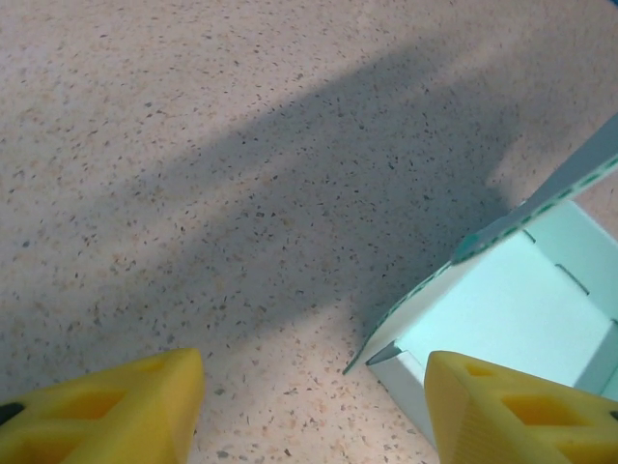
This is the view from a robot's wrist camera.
Question: how far is the paper box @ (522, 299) away from the gripper tips
Tell me briefly.
Answer: Distance from the fingertips to the paper box: 191 millimeters.

